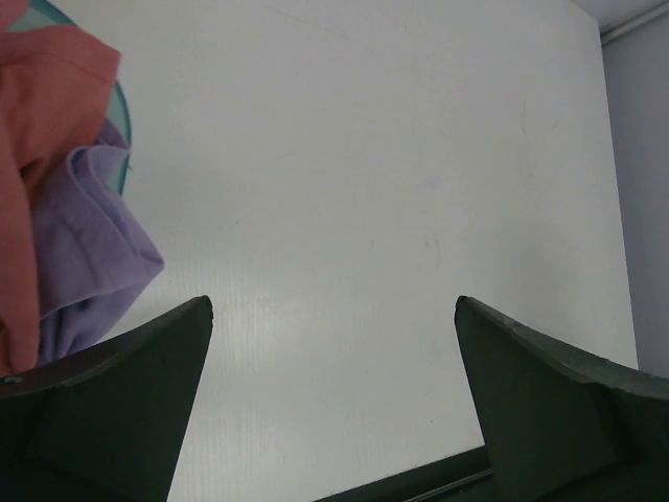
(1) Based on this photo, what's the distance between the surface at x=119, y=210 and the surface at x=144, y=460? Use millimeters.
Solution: 127mm
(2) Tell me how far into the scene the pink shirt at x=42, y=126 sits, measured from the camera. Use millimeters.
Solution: 174mm
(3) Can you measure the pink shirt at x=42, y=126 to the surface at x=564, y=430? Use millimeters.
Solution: 216mm
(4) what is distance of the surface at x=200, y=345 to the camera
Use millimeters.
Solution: 135mm
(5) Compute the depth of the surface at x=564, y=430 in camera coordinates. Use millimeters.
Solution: 76mm
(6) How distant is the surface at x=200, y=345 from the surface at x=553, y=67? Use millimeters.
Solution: 722mm
